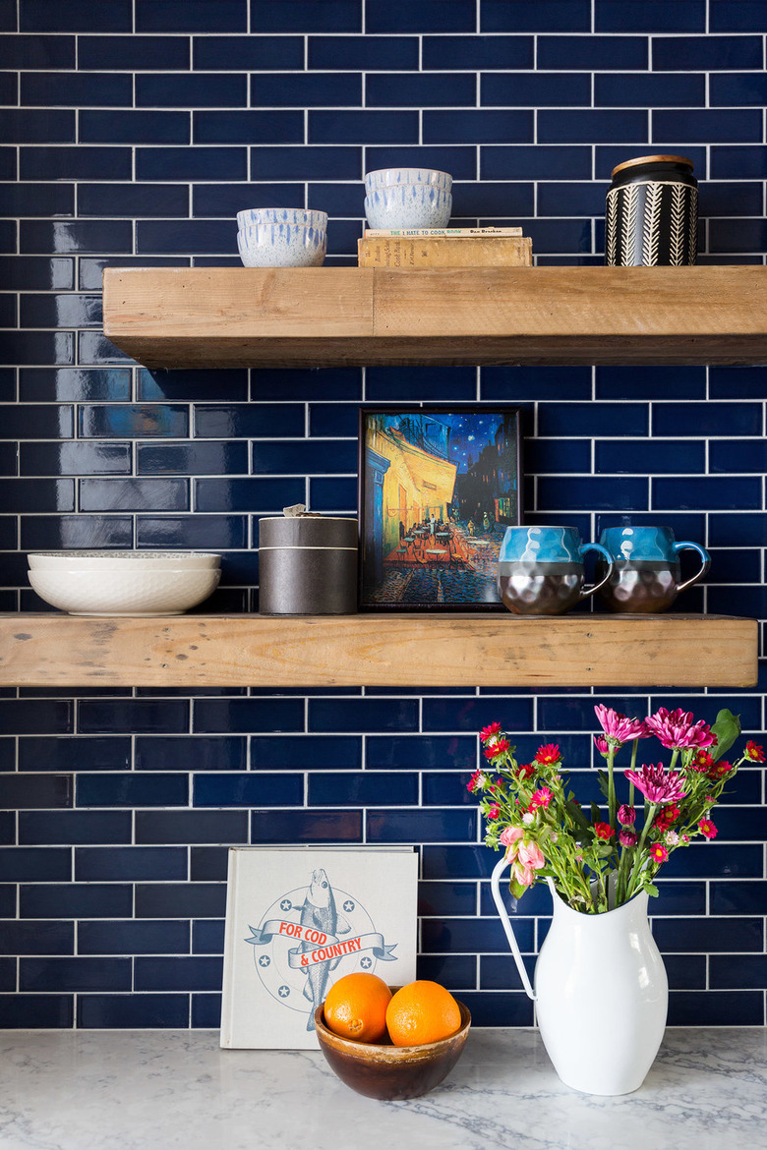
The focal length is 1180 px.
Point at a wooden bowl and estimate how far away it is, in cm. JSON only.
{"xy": [391, 1062], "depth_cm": 138.7}
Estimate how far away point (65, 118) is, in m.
1.621
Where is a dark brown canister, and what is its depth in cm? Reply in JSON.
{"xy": [652, 213], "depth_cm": 146.5}
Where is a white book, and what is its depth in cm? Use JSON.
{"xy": [311, 934], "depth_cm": 160.5}
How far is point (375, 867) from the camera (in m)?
1.617
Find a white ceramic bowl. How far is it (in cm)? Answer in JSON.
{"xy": [123, 591], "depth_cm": 144.0}
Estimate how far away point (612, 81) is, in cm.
162.9
